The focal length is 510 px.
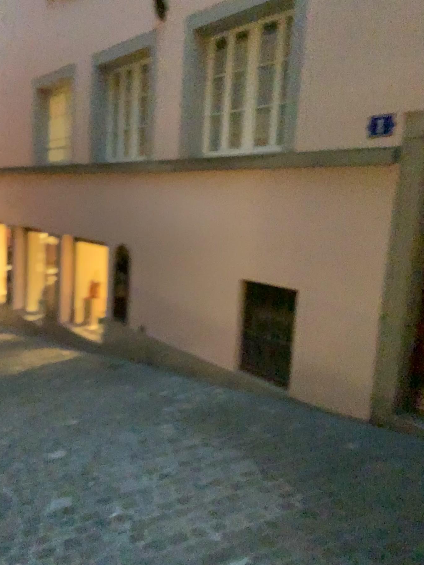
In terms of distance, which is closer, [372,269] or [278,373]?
[372,269]

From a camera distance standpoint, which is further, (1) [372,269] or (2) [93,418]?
(2) [93,418]

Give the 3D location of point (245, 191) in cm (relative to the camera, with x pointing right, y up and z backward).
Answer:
(32, 87, -485)

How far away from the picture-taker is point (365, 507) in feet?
8.67

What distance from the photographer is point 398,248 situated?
370 cm

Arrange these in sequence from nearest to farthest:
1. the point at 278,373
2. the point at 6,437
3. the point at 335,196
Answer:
the point at 6,437
the point at 335,196
the point at 278,373

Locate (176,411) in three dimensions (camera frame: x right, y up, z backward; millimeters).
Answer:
(-301, -1099, -4333)

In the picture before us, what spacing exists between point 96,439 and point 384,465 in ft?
6.51

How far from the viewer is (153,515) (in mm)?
2591

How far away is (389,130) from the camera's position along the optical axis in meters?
3.72

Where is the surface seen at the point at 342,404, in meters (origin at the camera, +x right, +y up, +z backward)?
(1.05, -0.98, -4.10)

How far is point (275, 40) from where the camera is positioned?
476 cm

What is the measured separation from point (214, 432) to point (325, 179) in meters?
2.20

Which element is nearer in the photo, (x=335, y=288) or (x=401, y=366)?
(x=401, y=366)

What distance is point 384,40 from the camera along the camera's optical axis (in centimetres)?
371

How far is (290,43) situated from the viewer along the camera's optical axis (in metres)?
4.56

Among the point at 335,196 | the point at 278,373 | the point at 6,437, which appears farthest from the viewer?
the point at 278,373

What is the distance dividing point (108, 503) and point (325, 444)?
157 centimetres

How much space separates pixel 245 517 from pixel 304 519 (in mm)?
293

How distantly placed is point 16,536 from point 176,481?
92cm

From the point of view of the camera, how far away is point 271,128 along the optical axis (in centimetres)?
487

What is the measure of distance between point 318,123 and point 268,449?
8.54 feet

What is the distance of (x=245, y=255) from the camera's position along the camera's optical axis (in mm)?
4907
